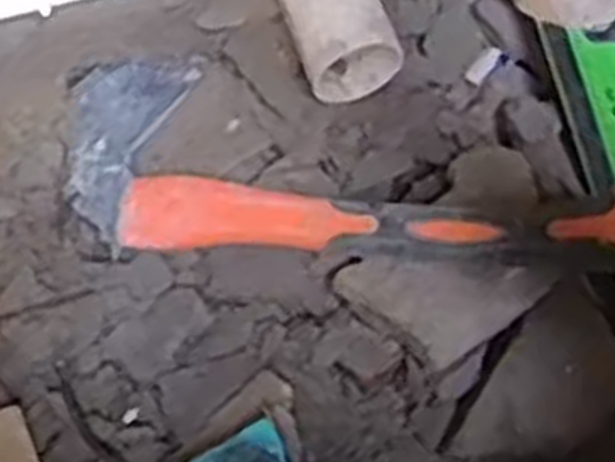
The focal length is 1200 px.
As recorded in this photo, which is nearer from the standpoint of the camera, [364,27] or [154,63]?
[364,27]

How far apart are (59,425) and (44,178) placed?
17.4 centimetres

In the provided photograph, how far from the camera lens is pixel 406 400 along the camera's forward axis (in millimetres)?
768

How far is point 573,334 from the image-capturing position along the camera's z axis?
77.7cm

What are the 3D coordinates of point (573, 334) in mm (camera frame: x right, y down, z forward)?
(168, 65, 777)

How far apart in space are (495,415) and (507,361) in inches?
1.32

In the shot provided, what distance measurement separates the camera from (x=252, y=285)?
76.5cm

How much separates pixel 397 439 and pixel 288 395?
0.251 feet

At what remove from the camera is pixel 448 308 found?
730 mm

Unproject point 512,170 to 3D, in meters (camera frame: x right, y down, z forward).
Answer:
(0.129, -0.039, 0.766)

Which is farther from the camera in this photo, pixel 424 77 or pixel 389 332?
pixel 424 77

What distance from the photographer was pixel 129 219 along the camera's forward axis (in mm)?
765

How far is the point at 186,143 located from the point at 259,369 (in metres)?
0.17

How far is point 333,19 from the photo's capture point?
0.73 m

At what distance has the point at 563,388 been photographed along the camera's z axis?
747 mm

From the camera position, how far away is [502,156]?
768 millimetres

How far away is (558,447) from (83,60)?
1.303ft

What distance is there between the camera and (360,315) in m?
0.75

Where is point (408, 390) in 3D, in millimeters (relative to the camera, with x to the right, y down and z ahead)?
(63, 100, 766)

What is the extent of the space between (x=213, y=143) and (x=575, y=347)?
0.875ft
